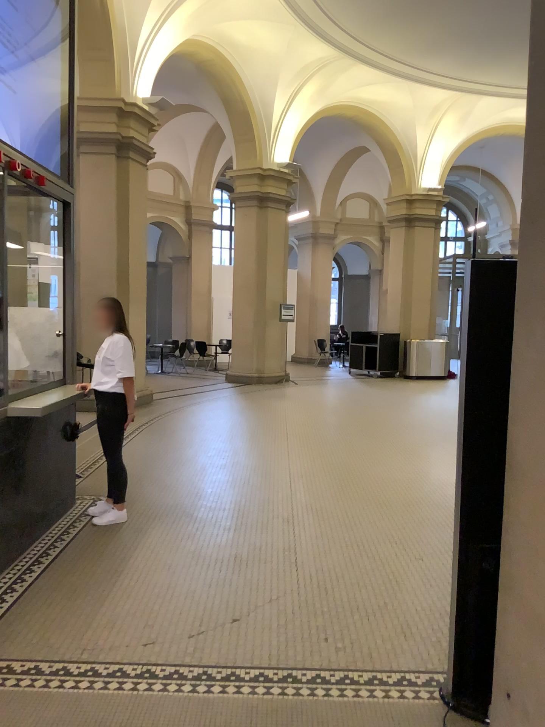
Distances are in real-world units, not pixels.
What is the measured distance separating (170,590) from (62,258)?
2603mm

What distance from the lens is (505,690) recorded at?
178 centimetres

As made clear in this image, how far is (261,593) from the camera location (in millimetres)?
3438

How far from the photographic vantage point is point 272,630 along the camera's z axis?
3.04m

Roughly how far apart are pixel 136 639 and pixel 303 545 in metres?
1.49

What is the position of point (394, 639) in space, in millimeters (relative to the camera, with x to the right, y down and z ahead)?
(598, 1373, 2990)

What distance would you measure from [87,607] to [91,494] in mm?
1727

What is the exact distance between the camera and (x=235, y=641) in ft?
9.59

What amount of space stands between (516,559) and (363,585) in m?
2.04

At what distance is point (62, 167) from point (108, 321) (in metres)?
1.21

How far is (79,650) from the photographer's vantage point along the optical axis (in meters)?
2.80

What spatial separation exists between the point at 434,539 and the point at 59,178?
3760 millimetres

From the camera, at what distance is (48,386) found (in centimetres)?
454

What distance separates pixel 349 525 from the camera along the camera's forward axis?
14.8 feet

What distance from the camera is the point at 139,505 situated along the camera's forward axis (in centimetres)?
478

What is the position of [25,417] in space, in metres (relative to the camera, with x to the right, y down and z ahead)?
(-1.55, 0.35, 3.78)

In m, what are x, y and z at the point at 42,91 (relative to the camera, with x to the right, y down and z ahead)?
(-1.53, -1.79, 3.99)

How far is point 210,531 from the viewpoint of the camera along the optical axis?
433cm
